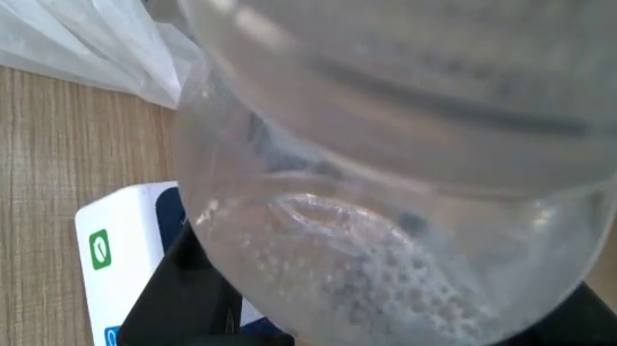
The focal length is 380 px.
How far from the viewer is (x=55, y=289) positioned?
183 mm

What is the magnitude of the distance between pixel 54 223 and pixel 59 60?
0.290 feet

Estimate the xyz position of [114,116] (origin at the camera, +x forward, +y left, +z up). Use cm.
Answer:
(23.5, 12.2, 3.6)

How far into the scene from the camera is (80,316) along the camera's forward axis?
18.7 centimetres

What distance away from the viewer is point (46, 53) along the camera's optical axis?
0.646ft

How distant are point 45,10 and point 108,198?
0.320 feet

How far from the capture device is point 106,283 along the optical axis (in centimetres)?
17.7

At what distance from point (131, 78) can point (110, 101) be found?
0.104 ft

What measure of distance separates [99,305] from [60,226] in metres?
0.047

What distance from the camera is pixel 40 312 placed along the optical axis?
17.6 centimetres

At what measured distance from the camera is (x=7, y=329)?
16.5 centimetres

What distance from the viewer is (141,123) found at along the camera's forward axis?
9.75 inches

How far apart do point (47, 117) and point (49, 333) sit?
0.112 m

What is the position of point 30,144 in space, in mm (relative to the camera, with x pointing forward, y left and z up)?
(194, 145, 15)

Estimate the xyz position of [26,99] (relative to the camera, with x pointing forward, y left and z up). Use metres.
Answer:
(0.199, 0.151, 0.040)

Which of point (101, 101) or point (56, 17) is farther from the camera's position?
point (101, 101)

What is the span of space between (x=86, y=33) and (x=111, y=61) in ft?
0.059

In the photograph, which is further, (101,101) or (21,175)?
(101,101)

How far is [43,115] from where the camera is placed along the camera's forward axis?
203mm

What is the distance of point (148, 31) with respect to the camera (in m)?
0.180
